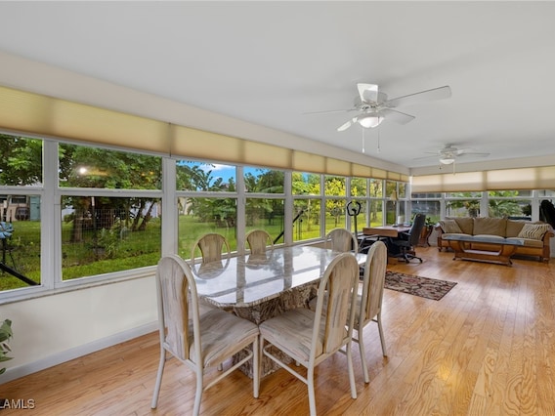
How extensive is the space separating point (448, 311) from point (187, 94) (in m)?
3.79

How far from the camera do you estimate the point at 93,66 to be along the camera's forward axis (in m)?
2.13

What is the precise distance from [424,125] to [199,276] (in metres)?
3.46

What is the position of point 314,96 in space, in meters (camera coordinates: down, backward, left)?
(-1.11, -2.64, -0.36)

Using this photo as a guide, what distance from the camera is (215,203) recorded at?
346 cm

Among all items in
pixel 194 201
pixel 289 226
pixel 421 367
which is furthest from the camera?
pixel 289 226

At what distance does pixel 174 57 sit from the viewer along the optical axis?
1.98 m

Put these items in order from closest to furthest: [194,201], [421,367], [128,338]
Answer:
[421,367], [128,338], [194,201]

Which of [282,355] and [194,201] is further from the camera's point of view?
[194,201]

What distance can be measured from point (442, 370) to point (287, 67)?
8.67ft

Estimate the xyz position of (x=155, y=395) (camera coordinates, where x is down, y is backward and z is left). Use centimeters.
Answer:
(119, -170, 77)

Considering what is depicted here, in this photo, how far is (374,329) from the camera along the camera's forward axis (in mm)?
2727

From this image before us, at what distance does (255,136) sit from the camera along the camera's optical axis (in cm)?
365

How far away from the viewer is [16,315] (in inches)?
79.2

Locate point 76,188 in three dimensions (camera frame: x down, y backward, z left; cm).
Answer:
(-17, -237, 177)

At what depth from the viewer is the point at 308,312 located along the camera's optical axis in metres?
2.01

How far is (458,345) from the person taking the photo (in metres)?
2.39

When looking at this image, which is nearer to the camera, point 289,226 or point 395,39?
point 395,39

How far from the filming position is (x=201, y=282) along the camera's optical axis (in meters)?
1.94

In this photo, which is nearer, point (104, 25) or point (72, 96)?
point (104, 25)

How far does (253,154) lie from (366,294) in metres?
2.37

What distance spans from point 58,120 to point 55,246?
40.6 inches

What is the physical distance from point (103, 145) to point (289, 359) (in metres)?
2.45
